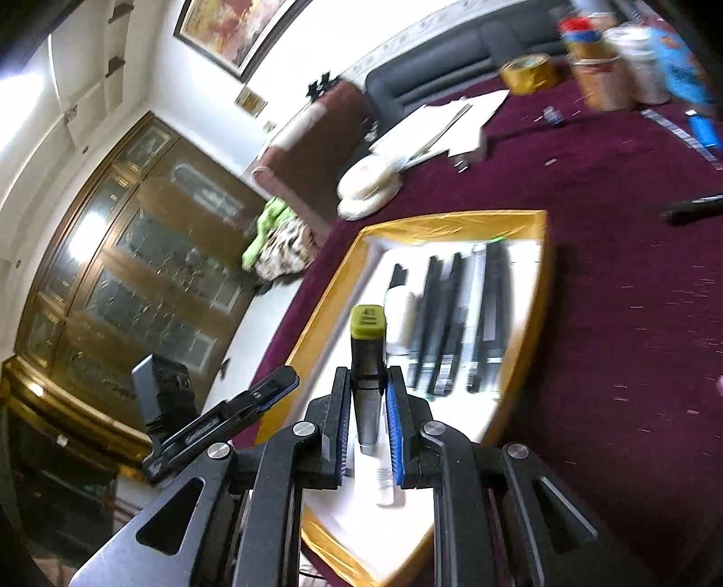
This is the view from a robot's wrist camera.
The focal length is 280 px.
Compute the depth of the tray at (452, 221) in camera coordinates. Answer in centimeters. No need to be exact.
25 cm
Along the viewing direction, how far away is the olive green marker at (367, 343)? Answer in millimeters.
102 mm
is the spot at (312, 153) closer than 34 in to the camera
no
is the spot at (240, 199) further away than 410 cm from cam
no
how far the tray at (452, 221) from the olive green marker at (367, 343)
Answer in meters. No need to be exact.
0.19 m
